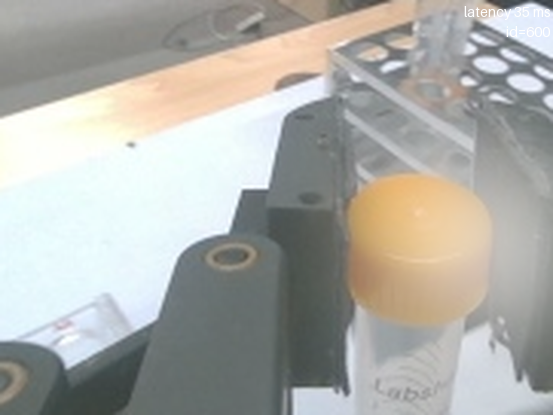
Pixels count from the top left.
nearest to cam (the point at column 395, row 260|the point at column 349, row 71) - the point at column 395, row 260
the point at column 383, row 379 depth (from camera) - 4.0 inches
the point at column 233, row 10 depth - 84.1 inches
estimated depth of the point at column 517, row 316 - 3.2 inches
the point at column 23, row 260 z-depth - 13.3 inches
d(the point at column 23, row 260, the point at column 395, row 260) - 11.2 inches
